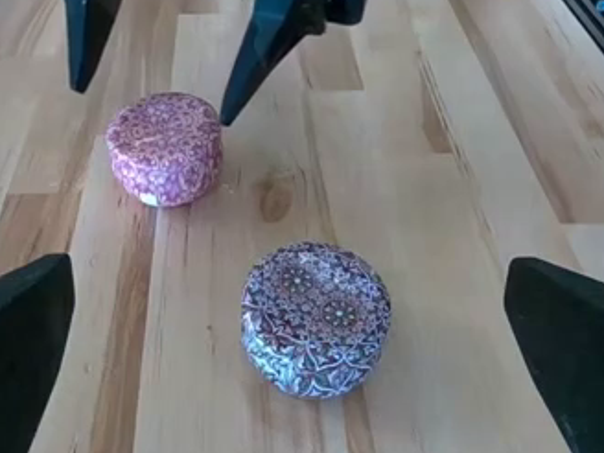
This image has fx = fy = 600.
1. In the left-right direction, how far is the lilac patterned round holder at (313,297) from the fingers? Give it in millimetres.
21 millimetres to the right
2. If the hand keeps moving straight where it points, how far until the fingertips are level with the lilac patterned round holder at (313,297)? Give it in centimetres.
12.3 centimetres
